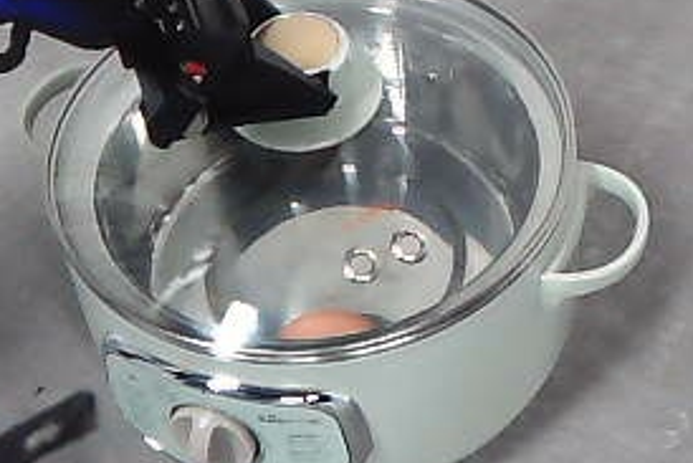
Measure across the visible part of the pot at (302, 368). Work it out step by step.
Physical size: about 23.2 cm
Edge pixels: (99, 345), (569, 113)
Size in the image = sqrt((569 - 99)^2 + (345 - 113)^2) = 524 px
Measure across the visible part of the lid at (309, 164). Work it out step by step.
Physical size: about 23.8 cm
Edge pixels: (51, 164), (570, 164)
Size in the image = 570 - 51 = 519 px
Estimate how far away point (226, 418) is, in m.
0.468
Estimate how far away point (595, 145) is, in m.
0.700
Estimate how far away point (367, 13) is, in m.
0.580
